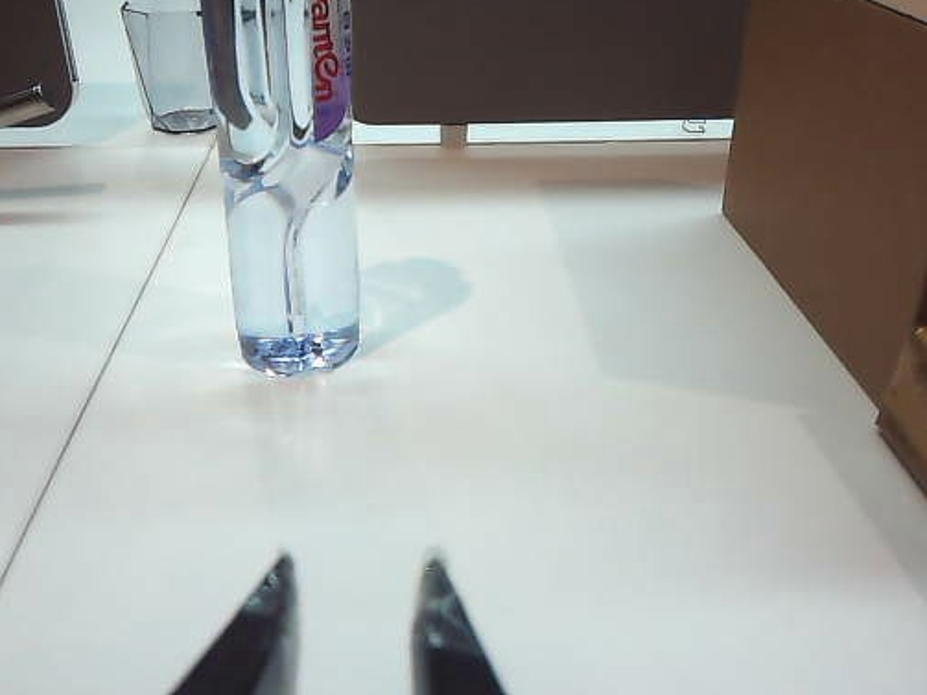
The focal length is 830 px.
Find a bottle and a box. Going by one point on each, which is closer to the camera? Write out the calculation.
Bottle: at (275, 8), depth ≈ 33.5 cm
Box: at (870, 183), depth ≈ 39.2 cm
Compare the depths: 33.5 < 39.2
Answer: bottle
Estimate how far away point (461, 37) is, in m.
0.661
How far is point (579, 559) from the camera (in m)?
0.314
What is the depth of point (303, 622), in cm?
28.9
